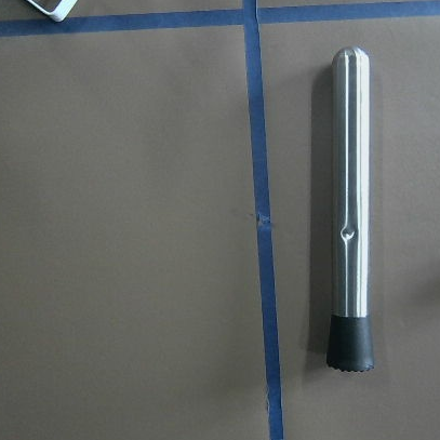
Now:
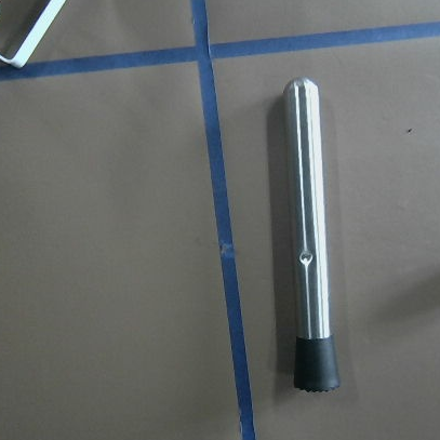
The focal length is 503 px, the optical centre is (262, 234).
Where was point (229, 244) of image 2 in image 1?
[267, 217]
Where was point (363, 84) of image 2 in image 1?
[414, 58]
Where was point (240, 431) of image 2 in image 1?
[267, 410]
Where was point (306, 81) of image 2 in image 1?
[357, 50]
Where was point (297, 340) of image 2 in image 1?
[333, 318]
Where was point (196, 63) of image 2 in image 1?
[242, 26]
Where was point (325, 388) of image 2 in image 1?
[360, 368]
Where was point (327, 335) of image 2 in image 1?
[363, 314]
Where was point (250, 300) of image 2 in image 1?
[284, 275]
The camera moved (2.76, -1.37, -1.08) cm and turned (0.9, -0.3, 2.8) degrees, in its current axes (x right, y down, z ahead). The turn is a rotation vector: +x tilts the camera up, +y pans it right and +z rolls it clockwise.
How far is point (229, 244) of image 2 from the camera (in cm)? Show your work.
Match in image 1: (267, 217)
Lens distortion: small
With the camera's turn undone = (267, 217) rotated by (-0.9, 0.3, -2.8) degrees = (269, 225)
Parallax in x = 269 - 229 = 40 px
Pixels from centre = 269 - 262 = 7 px
Depth = (focal length * move right - pixels from centre * move ahead) / parallax = (503 * 2.76 - 7 * (-1.08)) / 40 = (1388.28 - (-7.56)) / 40 = 1395.84 / 40 = 34.9 cm
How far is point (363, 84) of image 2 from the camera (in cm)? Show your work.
Match in image 1: (414, 58)
Lens distortion: small
With the camera's turn undone = (414, 58) rotated by (-0.9, 0.3, -2.8) degrees = (407, 59)
Parallax in x = 407 - 363 = 44 px
Pixels from centre = 407 - 262 = 145 px
Depth = (focal length * move right - pixels from centre * move ahead) / parallax = (503 * 2.76 - 145 * (-1.08)) / 44 = (1388.28 - (-156.6)) / 44 = 1544.88 / 44 = 35.1 cm
